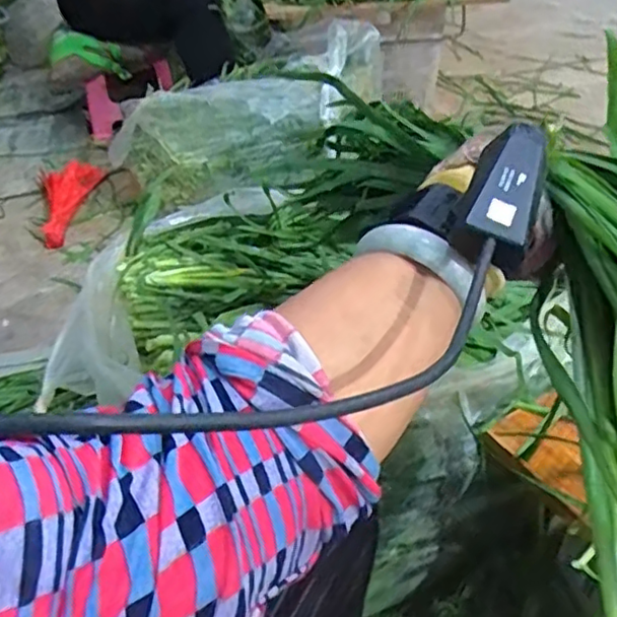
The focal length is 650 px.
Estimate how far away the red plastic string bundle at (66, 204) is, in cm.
147.1
